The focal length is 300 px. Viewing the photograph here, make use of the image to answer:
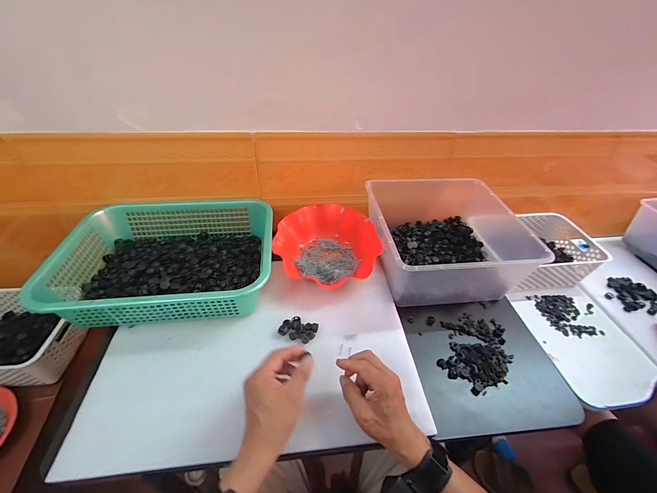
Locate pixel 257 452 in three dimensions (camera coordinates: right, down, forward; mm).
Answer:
(-82, 239, 346)

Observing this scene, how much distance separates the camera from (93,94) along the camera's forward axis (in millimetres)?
581

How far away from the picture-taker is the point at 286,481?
0.515 meters

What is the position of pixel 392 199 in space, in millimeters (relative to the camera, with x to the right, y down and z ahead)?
(165, -121, 772)

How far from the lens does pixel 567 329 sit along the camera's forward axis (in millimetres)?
734

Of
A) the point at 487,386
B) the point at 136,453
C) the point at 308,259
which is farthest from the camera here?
the point at 308,259

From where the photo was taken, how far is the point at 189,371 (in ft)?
1.665

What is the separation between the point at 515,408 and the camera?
1.576 feet

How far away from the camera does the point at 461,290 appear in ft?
2.031

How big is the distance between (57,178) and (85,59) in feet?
0.819

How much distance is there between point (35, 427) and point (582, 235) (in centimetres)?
139.9

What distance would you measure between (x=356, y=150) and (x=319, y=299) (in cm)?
35.0

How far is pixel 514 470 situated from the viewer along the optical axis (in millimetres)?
1040

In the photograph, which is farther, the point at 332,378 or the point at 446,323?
the point at 446,323

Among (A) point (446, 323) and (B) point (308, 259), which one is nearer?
(A) point (446, 323)

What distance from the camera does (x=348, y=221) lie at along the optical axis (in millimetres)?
711

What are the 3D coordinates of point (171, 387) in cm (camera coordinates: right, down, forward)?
(-25.7, 23.1, 48.9)

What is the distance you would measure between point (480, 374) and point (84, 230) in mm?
801

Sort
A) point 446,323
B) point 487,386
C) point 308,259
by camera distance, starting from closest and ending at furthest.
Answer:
point 487,386 → point 446,323 → point 308,259

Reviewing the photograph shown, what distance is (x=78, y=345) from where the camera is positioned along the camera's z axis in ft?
2.366

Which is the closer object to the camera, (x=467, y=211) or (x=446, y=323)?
(x=446, y=323)

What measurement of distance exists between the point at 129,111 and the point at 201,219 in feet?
0.853

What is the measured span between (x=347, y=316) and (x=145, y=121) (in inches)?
22.99
